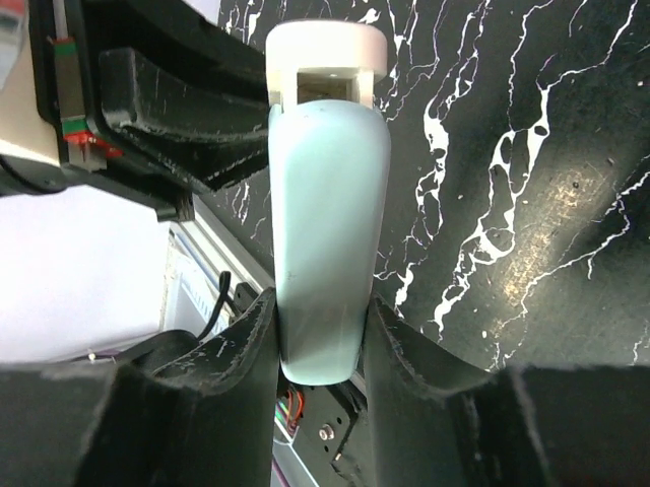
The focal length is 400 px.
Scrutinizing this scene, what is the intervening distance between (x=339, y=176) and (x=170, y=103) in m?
0.07

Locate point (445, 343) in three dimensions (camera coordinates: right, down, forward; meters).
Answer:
(0.078, 0.064, 0.266)

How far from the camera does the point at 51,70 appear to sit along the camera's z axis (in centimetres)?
11.2

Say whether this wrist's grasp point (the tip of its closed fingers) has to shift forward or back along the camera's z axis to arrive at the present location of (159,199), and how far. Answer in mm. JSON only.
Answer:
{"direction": "forward", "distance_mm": 27}

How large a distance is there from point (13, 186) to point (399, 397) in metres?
0.17

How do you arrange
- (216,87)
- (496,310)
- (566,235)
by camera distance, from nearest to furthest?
(216,87) < (566,235) < (496,310)

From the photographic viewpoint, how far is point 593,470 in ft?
0.10

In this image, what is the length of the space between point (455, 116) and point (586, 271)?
4.52 inches

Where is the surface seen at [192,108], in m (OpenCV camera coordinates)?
(-0.047, -0.048, 0.137)

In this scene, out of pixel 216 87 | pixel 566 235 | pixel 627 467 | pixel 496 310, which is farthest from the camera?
pixel 496 310

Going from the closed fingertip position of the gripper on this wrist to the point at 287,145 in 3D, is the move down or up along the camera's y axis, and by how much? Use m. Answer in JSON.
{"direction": "up", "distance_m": 0.043}

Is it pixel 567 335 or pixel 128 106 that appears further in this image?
pixel 567 335

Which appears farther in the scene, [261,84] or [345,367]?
[261,84]

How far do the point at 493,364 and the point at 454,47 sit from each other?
0.637 feet

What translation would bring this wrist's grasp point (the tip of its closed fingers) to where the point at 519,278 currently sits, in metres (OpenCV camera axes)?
(0.110, -0.002, 0.075)

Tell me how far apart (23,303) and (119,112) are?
559 mm

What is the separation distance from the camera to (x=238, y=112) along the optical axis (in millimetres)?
157

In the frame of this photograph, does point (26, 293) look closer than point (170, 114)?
No

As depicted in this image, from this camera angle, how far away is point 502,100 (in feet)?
0.72

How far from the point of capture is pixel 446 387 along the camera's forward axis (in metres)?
0.06

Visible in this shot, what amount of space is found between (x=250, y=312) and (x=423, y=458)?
66mm

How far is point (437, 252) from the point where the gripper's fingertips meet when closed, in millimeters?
136

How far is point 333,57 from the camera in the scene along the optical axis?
86 millimetres

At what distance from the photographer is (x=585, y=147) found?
193 millimetres

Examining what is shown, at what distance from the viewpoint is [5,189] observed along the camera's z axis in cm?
15.6

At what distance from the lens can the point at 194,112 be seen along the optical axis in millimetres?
138

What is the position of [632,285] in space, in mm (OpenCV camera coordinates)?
(143, 18, 185)
